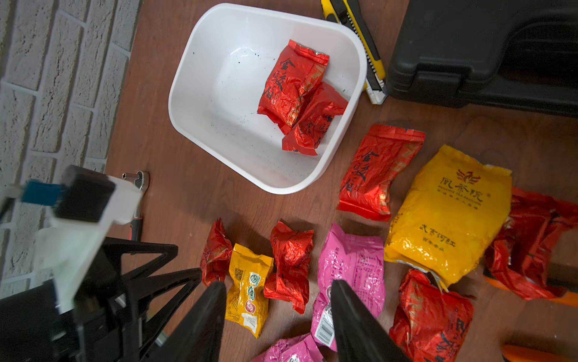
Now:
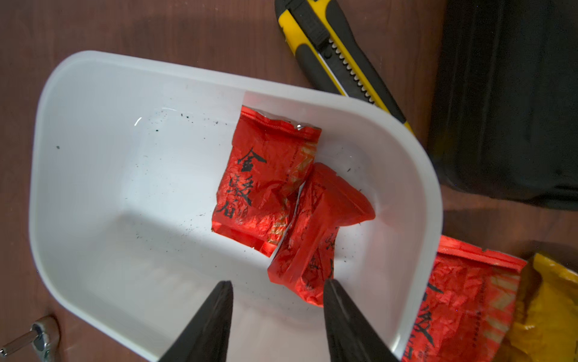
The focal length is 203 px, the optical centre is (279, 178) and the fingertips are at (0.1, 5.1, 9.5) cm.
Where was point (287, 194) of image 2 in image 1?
[303, 93]
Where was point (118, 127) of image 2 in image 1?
[222, 53]
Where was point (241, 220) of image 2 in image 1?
[274, 101]
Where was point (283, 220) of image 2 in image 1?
[298, 108]
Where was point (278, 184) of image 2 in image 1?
[298, 82]
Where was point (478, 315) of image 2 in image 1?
[392, 162]
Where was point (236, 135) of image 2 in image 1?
[283, 51]
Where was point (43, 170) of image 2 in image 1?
[184, 63]
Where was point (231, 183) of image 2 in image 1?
[274, 75]
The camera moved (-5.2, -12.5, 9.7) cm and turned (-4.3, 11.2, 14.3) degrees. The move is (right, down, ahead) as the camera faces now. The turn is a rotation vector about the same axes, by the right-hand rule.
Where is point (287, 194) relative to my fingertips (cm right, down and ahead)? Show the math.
Match in image 1: (303, 93)
Lens distortion: small, but non-square pixels can throw off triangulation
Depth ≈ 14.0 cm
Right of the camera = (x - centre x) × depth / focal length = (287 - 279) × 14.0 / 203 = 0.6 cm
Down from the camera = (y - centre y) × depth / focal length = (194 - 178) × 14.0 / 203 = 1.1 cm
Offset = (right, down, depth) - fingertips = (0.6, 1.1, 14.0) - (0.1, 5.1, 9.5) = (0.5, -4.0, 4.5) cm
Between the fingers? no
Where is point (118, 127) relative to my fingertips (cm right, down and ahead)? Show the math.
Match in image 1: (222, 53)
Lens distortion: small, but non-square pixels can throw off triangulation
Depth ≈ 17.8 cm
Right of the camera ≈ -14.1 cm
Down from the camera ≈ -4.2 cm
Offset = (right, down, depth) - fingertips = (-14.1, -4.2, 17.8) - (0.1, 5.1, 9.5) = (-14.2, -9.3, 8.3) cm
Between the fingers? no
